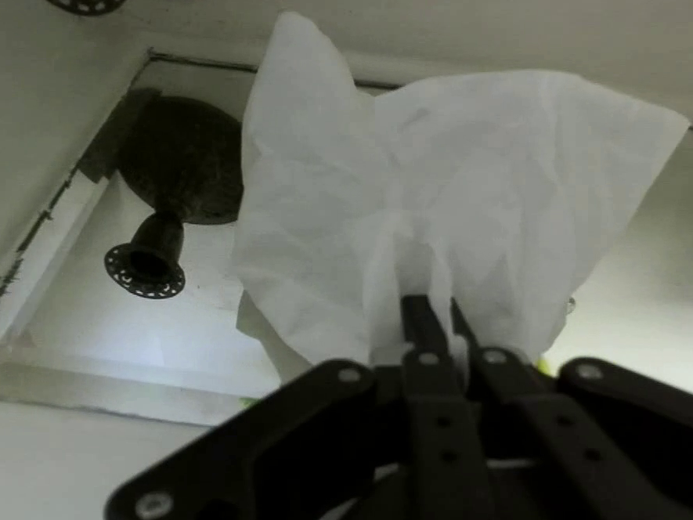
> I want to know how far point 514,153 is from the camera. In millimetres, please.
Point 514,153 sits about 166 mm away.
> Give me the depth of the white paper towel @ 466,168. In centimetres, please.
Roughly 17 cm.
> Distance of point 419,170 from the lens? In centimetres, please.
It's about 17 cm away.
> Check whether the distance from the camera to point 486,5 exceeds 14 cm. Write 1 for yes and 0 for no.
1
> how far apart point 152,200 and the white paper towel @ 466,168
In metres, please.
Roughly 0.22 m in a straight line.
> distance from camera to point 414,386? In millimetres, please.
Approximately 113 mm.
